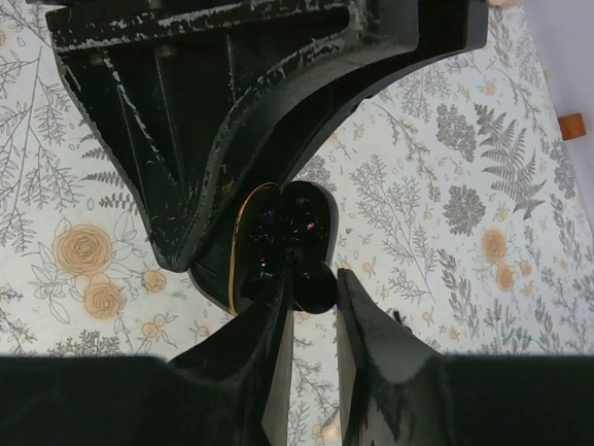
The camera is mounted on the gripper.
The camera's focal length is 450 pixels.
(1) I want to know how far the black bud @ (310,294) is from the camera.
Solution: Looking through the camera, the black bud @ (310,294) is about 14cm away.
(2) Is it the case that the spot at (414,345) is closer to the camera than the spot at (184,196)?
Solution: Yes
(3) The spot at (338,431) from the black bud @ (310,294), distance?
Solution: A straight line from the spot at (338,431) to the black bud @ (310,294) would be 32cm long.
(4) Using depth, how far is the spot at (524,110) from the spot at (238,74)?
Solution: A string stretched from the spot at (524,110) to the spot at (238,74) would measure 56cm.
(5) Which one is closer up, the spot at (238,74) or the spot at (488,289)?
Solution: Looking at the spot at (238,74) and the spot at (488,289), the camera sits closer to the spot at (238,74).
